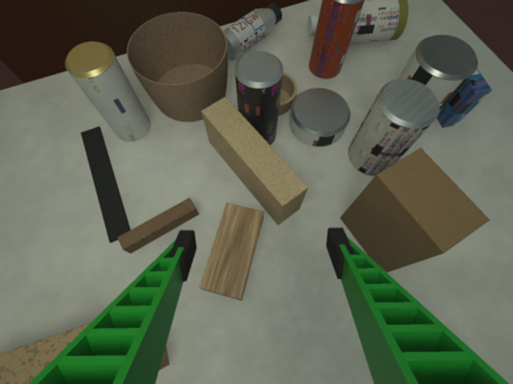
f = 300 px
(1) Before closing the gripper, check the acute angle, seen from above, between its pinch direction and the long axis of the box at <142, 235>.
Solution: about 32 degrees
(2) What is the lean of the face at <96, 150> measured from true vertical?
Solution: about 90 degrees
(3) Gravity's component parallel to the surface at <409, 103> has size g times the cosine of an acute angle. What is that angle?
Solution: about 90 degrees
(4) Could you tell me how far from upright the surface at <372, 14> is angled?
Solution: about 50 degrees
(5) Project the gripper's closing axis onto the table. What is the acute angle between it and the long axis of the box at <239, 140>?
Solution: about 53 degrees
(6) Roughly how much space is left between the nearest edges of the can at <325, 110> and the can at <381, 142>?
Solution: about 17 millimetres
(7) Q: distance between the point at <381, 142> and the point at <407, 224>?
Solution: about 116 millimetres
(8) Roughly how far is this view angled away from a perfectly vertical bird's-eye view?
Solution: about 23 degrees
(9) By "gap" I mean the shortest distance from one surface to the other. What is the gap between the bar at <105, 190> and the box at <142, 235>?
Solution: about 5 millimetres
